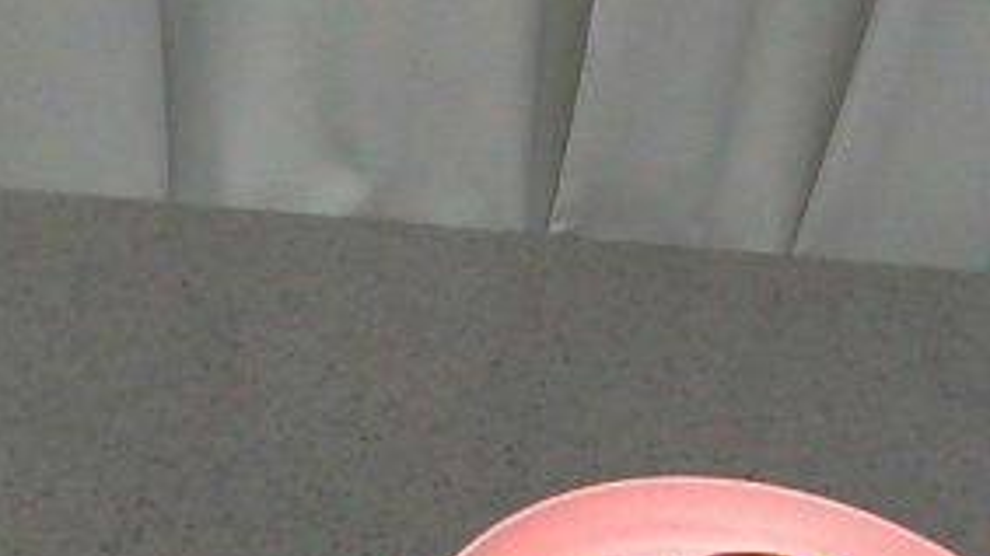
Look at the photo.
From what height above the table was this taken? 34.7 cm.
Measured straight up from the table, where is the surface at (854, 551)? 2.4 cm.
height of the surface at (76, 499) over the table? 0.0 cm.
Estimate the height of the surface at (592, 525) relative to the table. 2.6 cm.
